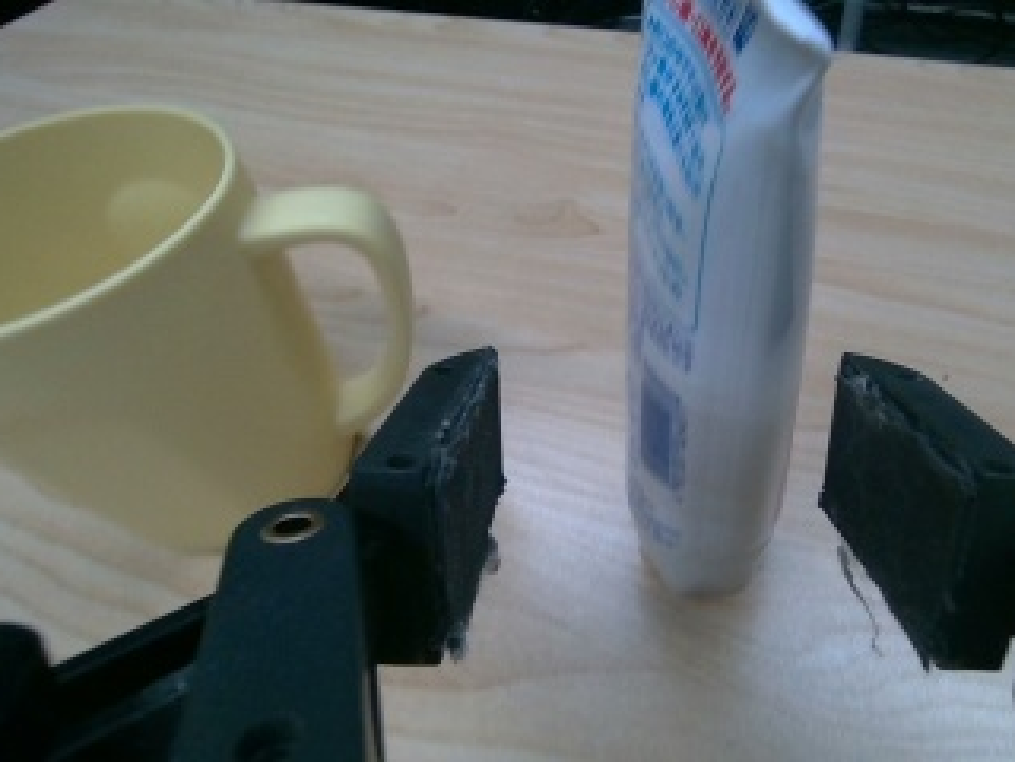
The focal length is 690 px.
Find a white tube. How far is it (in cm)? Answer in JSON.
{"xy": [718, 303], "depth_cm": 11.1}
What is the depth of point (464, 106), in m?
0.360
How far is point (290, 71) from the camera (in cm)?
40.4
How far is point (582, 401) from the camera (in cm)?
22.9
